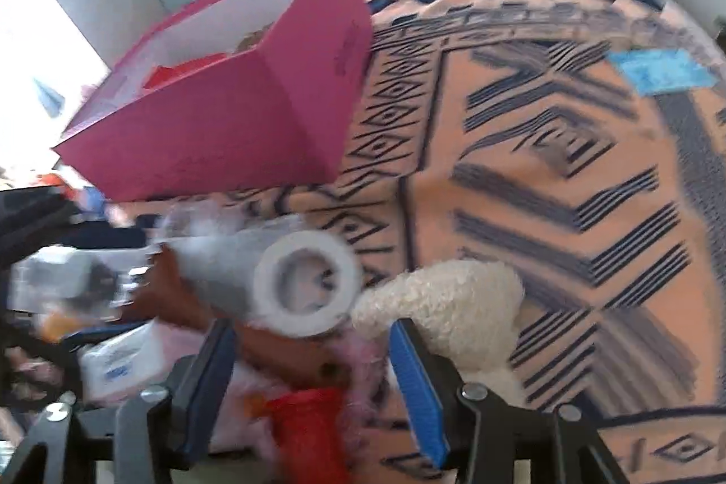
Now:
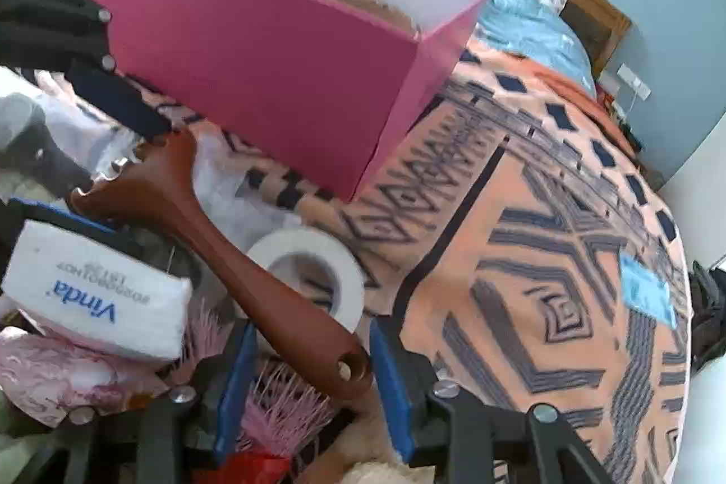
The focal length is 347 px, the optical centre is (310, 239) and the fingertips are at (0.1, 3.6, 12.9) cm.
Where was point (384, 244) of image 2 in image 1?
[362, 192]
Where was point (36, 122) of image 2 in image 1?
[94, 264]
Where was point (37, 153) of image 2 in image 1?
[103, 282]
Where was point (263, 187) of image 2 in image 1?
[261, 211]
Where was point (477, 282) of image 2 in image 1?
[458, 170]
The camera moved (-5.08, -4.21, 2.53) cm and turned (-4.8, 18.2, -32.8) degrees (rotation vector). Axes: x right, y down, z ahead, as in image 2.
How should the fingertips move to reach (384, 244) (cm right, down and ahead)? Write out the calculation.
Same point in image 1: (362, 192)
Lens distortion: small
Corrected for the turn = (362, 192) rotated by (4.8, -18.2, 32.8) degrees = (282, 169)
Shift in x = 282 − 384 = -102 px
Pixels from centre = 282 − 310 = -28 px
Depth = (focal length × move right − pixels from centre × move ahead) / shift = (347 × (-5.08) − (-28) × 2.53) / (-102) = (-1762.76 − (-70.84)) / (-102) = -1691.92 / (-102) = 16.6 cm
Right of the camera = (x − centre x) × depth / focal length = (384 − 310) × 16.6 / 347 = 3.5 cm
Down from the camera = (y − centre y) × depth / focal length = (244 − 239) × 16.6 / 347 = 0.2 cm
From the fingertips = (right, down, depth) − fingertips = (3.5, 0.2, 16.6) − (0.1, 3.6, 12.9) = (3.4, -3.4, 3.7) cm
Between the fingers? no
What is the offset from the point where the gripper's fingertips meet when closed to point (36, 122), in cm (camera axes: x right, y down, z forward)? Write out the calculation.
Same point in image 1: (94, 264)
Lens distortion: too large to triangulate
Estimated depth ≈ 13.1 cm
Right of the camera ≈ -14.4 cm
Down from the camera ≈ -6.2 cm
From the fingertips = (right, down, depth) − fingertips = (-14.4, -6.2, 13.1) − (0.1, 3.6, 12.9) = (-14.5, -9.8, 0.2) cm
Between the fingers? no
